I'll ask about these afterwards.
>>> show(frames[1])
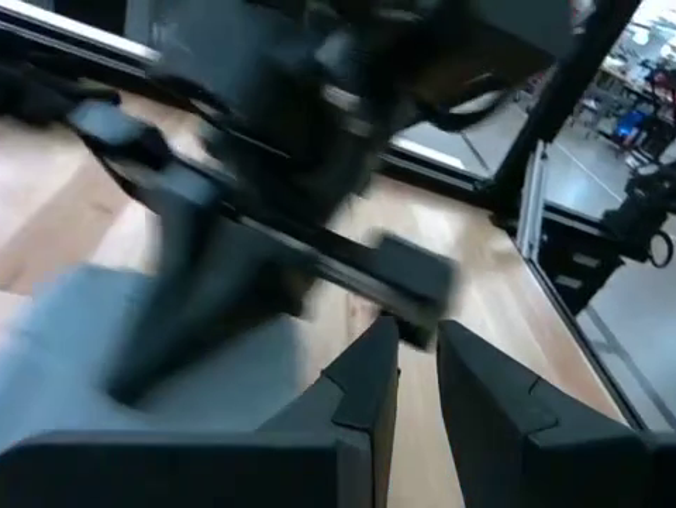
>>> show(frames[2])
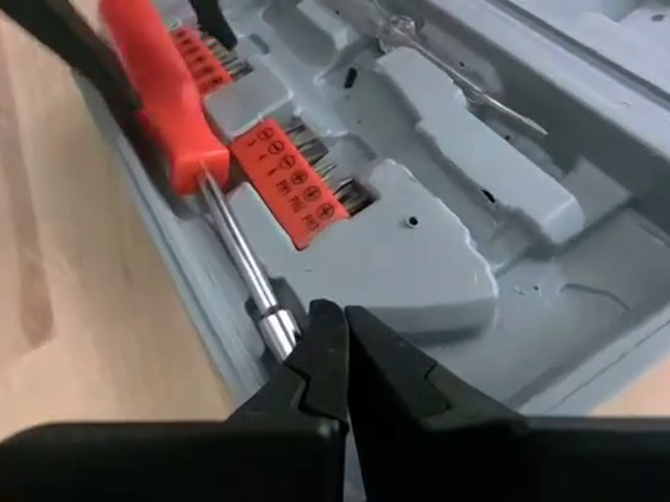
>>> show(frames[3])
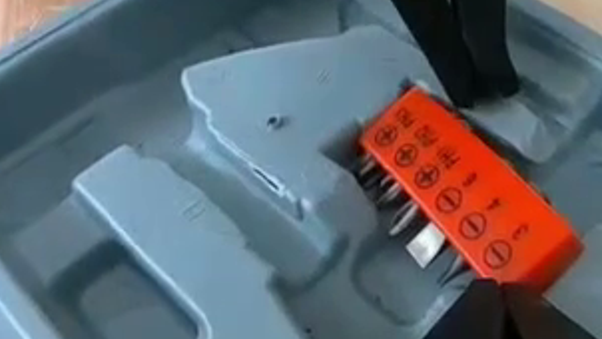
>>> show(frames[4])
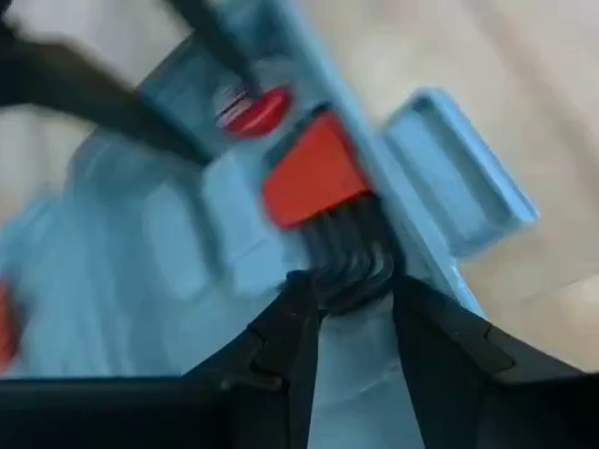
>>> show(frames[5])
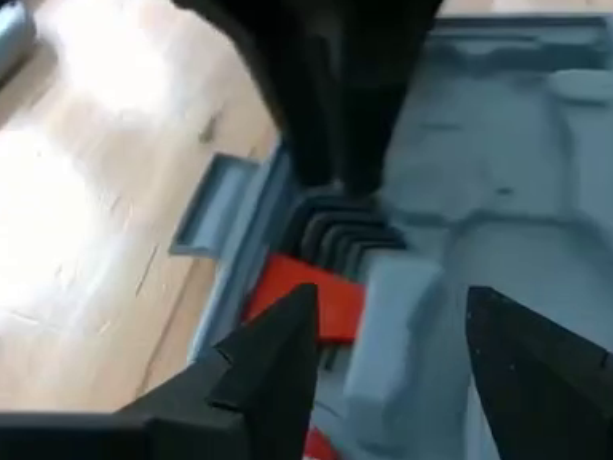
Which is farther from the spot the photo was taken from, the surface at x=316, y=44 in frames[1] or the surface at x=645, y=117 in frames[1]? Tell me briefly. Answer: the surface at x=645, y=117 in frames[1]
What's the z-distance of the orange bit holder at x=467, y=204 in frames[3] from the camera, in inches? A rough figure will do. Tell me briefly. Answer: Somewhere near 5 in.
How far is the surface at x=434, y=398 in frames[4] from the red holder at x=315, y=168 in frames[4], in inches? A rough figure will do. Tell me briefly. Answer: Approximately 3 in.
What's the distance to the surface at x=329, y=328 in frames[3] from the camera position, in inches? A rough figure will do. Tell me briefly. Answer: The depth is 5 in.
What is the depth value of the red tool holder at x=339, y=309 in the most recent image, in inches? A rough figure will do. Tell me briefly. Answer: Maybe 6 in.
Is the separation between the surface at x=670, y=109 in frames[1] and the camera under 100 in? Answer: No
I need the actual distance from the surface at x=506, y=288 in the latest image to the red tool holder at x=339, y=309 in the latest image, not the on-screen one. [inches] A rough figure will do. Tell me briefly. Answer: Around 2 in, point to point.
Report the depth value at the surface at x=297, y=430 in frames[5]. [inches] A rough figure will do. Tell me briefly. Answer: I'd say 3 in.
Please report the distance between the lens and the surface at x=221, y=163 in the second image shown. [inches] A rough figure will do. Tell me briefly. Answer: The depth is 5 in.
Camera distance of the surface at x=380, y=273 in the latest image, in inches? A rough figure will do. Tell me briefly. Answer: Somewhere near 6 in.
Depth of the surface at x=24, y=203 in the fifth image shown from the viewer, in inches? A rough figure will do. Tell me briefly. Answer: Around 10 in.
